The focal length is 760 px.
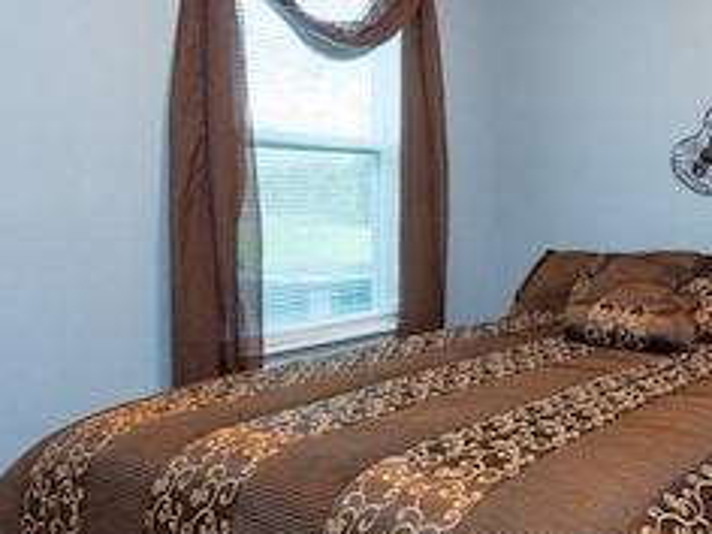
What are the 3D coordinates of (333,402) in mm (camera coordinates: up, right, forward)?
(-288, -22, 1748)

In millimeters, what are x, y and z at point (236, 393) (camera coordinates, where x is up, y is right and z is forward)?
(-280, -233, 1894)

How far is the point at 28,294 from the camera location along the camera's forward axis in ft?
7.87

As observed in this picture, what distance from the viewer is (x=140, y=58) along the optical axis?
8.34 feet

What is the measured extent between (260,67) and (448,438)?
71.9 inches

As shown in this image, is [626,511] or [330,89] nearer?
[626,511]

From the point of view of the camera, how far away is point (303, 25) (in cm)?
286

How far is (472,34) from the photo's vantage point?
11.8ft

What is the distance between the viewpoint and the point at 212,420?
5.51ft

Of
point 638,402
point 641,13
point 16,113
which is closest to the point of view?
point 638,402

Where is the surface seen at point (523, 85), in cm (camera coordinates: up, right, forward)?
(87, 82, 354)

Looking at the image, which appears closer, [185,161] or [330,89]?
[185,161]

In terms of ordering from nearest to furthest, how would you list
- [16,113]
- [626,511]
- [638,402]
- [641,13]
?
[626,511] < [638,402] < [16,113] < [641,13]

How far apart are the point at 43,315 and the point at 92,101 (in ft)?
2.01

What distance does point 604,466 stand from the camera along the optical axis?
1263 mm

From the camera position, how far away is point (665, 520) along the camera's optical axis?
3.74 feet

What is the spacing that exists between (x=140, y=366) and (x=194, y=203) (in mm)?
519

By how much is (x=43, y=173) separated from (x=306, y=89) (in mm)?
996

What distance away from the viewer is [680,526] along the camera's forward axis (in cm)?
115

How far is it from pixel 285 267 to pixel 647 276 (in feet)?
4.36

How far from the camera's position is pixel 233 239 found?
264cm

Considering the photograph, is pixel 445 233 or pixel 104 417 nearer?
pixel 104 417

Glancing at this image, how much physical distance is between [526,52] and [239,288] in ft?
5.86
